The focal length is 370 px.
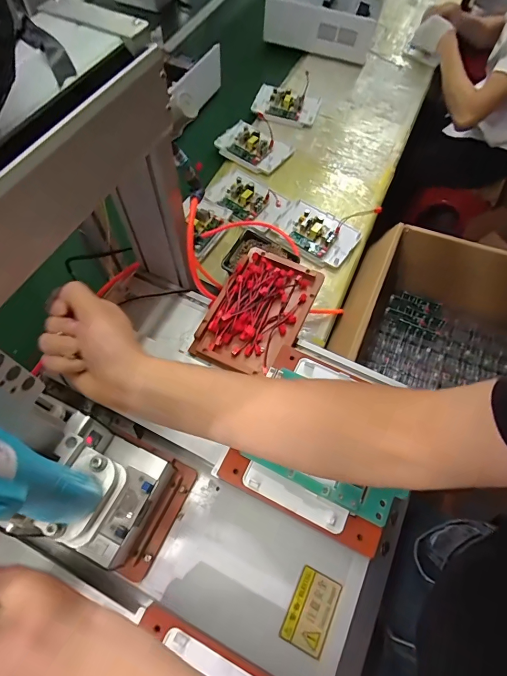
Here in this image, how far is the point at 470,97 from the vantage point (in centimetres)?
110.1

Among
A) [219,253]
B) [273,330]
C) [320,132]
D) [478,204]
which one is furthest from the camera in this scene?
[478,204]

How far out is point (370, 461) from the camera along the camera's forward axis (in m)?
0.33

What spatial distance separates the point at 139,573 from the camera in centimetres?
44.7

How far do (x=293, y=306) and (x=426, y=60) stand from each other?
115.7 cm

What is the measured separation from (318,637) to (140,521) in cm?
24.6

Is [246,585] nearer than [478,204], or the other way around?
[246,585]

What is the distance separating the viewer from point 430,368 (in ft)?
2.92

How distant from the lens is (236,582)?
0.45 meters

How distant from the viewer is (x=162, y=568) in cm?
45.4

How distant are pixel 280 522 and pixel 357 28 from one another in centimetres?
136.6

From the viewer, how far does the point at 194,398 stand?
13.08 inches

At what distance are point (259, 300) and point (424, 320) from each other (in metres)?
0.52

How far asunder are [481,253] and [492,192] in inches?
29.56

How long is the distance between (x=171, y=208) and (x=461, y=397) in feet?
1.34

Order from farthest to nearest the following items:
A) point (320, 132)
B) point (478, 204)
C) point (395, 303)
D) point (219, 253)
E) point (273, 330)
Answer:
point (478, 204), point (320, 132), point (395, 303), point (219, 253), point (273, 330)

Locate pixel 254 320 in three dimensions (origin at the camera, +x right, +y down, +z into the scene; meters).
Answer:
(0.001, -0.028, 0.597)

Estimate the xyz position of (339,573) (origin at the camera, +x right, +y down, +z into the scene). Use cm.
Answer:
(10.7, 29.1, 45.6)

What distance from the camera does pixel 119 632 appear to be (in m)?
0.27

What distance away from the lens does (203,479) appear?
50.6 centimetres

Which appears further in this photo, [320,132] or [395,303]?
[320,132]

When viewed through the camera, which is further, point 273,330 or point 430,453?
point 273,330

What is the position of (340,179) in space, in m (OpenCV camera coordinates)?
(0.228, -0.418, 0.977)
